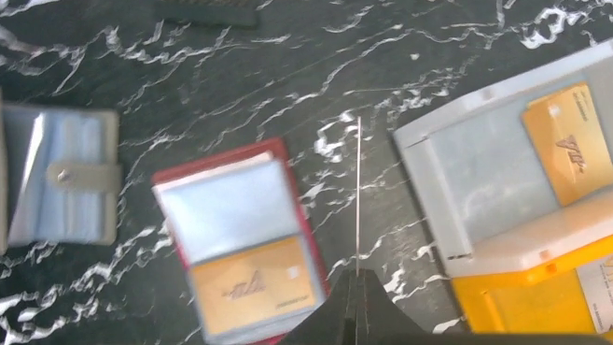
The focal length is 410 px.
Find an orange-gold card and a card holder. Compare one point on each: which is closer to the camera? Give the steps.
Orange-gold card: at (559, 118), depth ≈ 33.1 cm
Card holder: at (53, 184), depth ≈ 27.7 cm
Comparison: 27.7 < 33.1
Closer: card holder
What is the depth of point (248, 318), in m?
0.309
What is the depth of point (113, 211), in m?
0.321
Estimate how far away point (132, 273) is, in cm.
33.0
